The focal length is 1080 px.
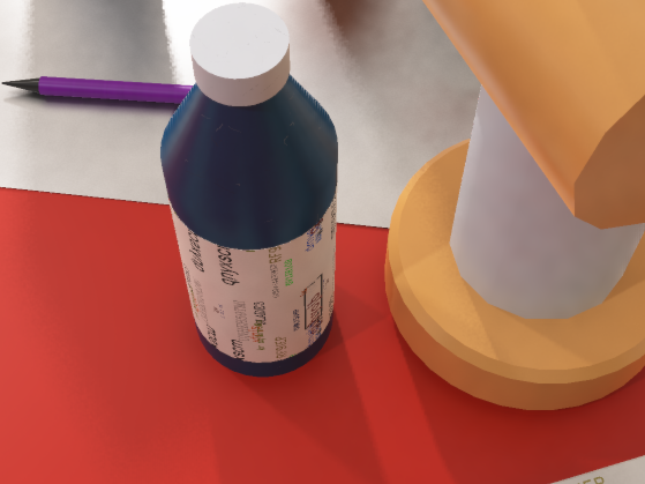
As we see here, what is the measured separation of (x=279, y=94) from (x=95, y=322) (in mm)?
182

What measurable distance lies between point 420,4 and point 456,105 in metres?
0.068

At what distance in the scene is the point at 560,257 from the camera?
394 mm

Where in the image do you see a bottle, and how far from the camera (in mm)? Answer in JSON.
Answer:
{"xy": [253, 195], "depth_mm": 349}

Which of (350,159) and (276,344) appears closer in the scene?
(276,344)

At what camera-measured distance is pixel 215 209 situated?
1.159ft

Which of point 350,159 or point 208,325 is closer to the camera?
point 208,325

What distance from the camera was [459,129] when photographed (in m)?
0.527

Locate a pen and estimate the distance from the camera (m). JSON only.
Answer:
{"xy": [104, 89], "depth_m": 0.529}

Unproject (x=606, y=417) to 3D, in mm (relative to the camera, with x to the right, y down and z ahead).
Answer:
(116, 72, 453)

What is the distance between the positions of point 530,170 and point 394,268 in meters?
0.106

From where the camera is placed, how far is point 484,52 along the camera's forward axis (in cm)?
32.1

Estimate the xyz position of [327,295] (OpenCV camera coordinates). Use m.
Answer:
(0.002, 0.021, 0.433)

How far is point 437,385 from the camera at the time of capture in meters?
0.460

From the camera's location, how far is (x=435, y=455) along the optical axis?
17.47 inches

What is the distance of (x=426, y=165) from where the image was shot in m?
0.476

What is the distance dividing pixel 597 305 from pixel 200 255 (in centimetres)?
16.3

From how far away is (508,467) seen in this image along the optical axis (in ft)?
1.449
